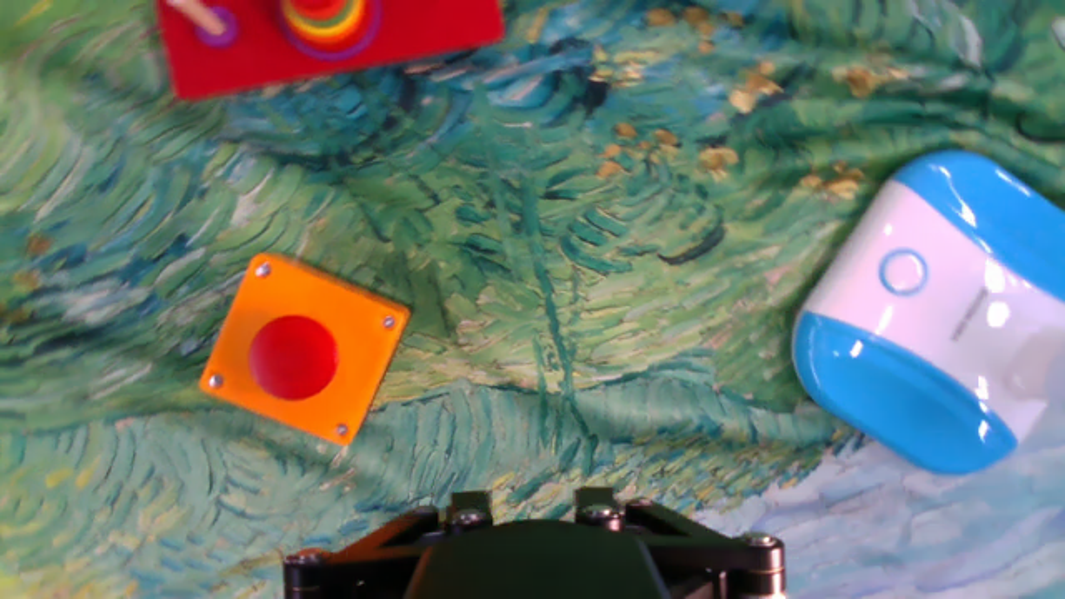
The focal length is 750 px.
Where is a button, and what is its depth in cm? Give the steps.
Pixel: (904, 268)
Opposite edges: (881, 272), (926, 272)
Span in pixels = 926 - 881 = 45 px
True span ≈ 2.5 cm
Depth = focal length * true span / span in pixels = 750 * 2.5 / 45 = 41.7 cm
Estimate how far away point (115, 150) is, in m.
0.411
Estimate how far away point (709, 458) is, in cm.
45.3
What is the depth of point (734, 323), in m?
0.447
